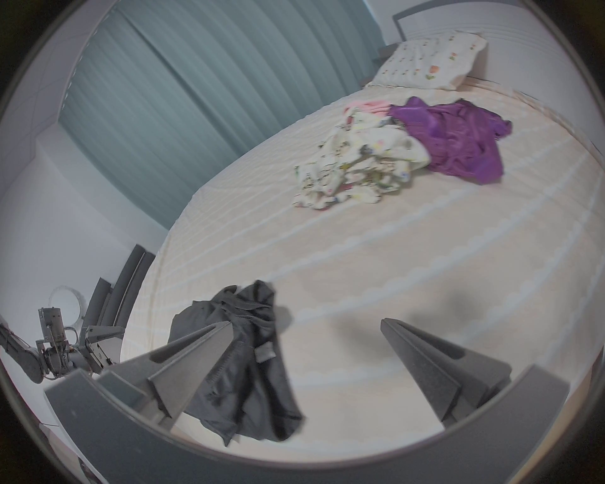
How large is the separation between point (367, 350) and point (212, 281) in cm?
34.1

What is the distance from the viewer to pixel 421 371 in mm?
50

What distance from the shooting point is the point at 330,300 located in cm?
19.5

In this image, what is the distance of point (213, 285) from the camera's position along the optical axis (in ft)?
1.095

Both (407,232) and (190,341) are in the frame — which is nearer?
(190,341)

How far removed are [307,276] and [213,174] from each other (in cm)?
180.0

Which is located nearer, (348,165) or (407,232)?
(407,232)

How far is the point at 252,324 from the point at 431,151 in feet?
1.193

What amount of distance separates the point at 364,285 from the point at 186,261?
0.573 meters

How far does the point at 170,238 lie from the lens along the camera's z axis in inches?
34.12

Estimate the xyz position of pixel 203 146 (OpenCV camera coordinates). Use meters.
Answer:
(-0.960, -0.929, 1.306)

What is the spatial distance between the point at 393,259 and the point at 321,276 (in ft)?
0.314

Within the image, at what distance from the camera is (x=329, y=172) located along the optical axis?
0.264 metres

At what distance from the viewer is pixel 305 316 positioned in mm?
198

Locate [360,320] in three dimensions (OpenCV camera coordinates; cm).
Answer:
(6.4, 8.5, 16.4)

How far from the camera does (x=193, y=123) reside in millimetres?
1118

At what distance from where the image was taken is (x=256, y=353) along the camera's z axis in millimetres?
194

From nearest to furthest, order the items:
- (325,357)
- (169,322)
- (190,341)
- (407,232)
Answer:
1. (190,341)
2. (325,357)
3. (407,232)
4. (169,322)

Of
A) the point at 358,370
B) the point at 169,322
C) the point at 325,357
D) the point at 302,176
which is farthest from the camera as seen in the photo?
the point at 169,322

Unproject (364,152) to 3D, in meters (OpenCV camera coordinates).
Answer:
(0.095, -0.136, 0.220)

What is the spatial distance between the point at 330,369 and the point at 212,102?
5.801ft

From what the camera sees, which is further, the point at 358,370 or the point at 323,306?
the point at 323,306

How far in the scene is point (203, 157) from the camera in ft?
4.572
